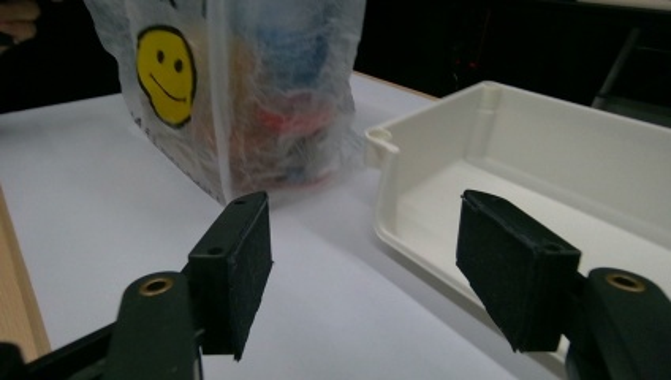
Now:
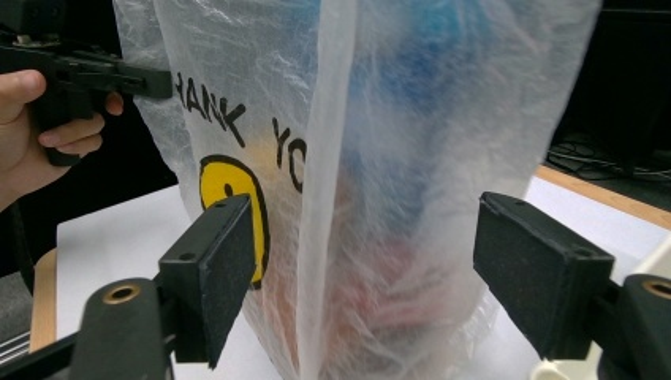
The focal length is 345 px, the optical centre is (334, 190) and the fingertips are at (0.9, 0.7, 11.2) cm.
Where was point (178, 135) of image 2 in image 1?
[118, 20]
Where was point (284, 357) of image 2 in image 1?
[209, 170]
